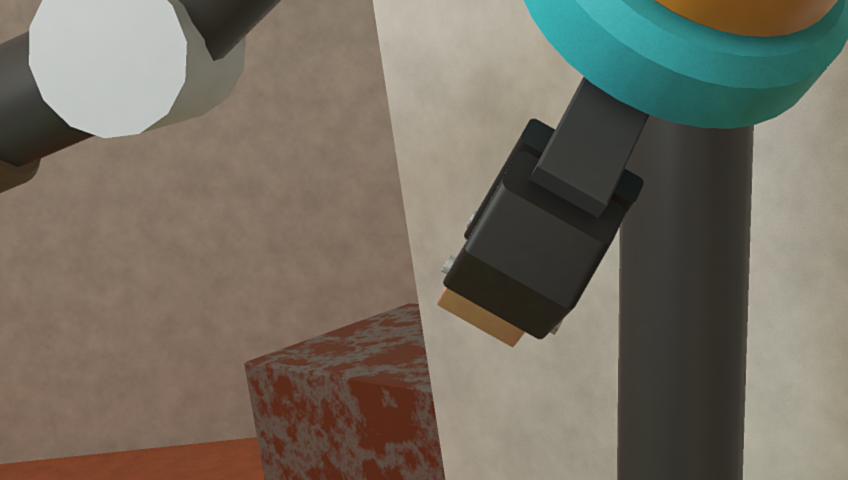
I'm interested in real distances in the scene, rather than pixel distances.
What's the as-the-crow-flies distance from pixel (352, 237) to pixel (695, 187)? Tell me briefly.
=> Around 319 cm, point to point.
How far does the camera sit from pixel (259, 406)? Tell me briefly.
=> Maybe 247 cm.
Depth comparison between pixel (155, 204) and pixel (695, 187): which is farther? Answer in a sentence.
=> It would be pixel (155, 204).
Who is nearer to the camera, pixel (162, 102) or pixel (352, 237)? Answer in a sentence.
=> It's pixel (162, 102).
